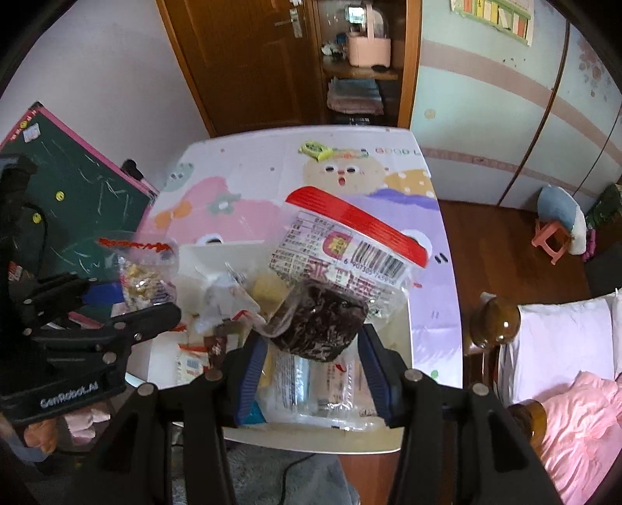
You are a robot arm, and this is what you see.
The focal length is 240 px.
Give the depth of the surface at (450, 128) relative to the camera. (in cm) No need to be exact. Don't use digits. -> Eighty centimetres
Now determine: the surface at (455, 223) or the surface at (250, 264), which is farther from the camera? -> The surface at (455, 223)
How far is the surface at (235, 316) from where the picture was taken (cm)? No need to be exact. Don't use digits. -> Twenty-eight centimetres
